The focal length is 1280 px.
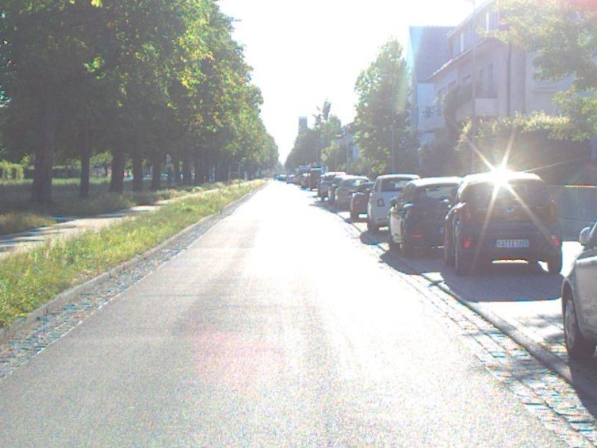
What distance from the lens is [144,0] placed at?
4002cm

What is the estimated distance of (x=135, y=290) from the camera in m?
16.6

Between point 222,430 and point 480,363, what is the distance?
335 centimetres

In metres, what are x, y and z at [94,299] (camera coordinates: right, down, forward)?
(-2.41, 0.85, 15.23)

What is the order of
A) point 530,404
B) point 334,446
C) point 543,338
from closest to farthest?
point 334,446
point 530,404
point 543,338

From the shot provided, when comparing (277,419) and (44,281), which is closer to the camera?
(277,419)

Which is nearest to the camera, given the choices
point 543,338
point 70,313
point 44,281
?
point 543,338

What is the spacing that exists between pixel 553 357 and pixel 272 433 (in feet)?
12.9

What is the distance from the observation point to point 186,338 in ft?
37.9

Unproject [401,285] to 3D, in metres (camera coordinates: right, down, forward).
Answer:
(1.39, 0.78, 17.29)

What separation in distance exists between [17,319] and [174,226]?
816 inches

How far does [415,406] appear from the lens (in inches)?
335

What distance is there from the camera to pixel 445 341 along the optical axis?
38.3ft

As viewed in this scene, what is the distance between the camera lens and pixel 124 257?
22.0m

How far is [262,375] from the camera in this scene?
31.3 feet

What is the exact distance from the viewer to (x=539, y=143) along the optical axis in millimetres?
35345

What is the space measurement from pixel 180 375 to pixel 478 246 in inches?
404

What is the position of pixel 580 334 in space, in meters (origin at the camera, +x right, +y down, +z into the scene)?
(2.34, 0.87, 10.63)

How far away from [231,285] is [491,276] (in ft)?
12.6

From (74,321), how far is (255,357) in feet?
11.3

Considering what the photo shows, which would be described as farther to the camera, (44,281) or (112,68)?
(112,68)

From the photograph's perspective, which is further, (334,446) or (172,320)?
(172,320)

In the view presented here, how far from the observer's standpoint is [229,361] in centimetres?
1035
